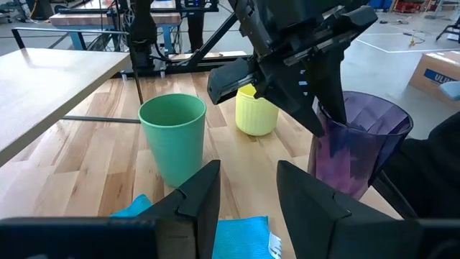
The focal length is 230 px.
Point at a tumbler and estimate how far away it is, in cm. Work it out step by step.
Position in the image: (359, 144)
Edges: (317, 113), (385, 162)
Size in the image = sqrt((385 - 317)**2 + (162 - 113)**2) = 84 px
Physical size ~ 8.2 cm
Distance = focal length * physical size / size in the image = 230 * 8.2 / 84 = 22.5 cm
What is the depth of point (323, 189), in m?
0.076
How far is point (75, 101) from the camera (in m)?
0.275
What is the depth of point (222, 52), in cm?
86.5
